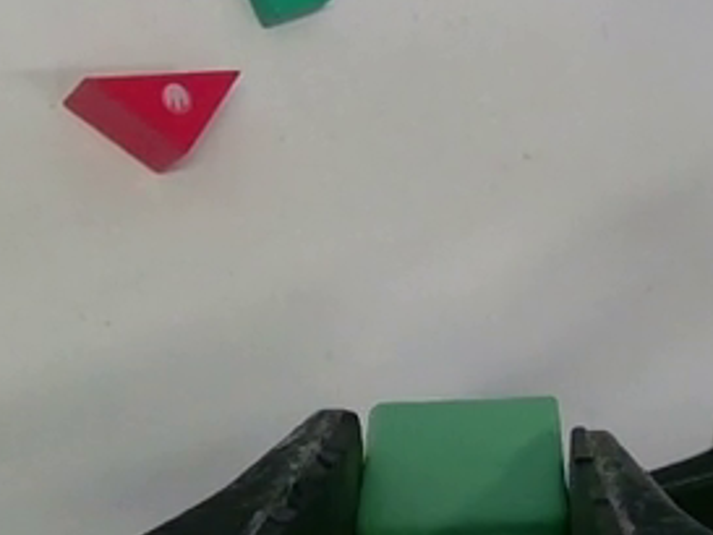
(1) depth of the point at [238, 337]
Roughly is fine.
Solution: 16 inches.
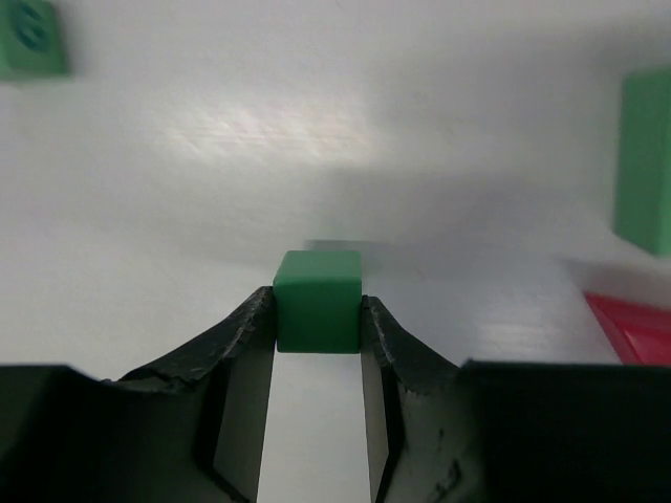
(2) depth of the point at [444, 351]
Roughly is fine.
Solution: 7 inches.
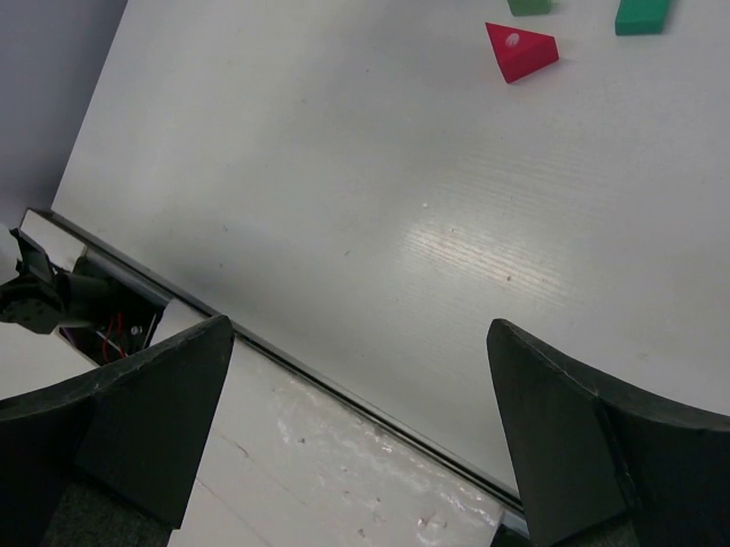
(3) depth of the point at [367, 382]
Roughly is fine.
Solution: 15 inches.
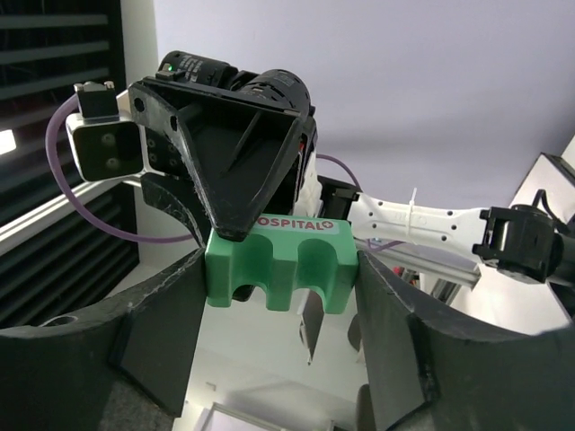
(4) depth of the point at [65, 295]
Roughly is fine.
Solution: 105 inches.
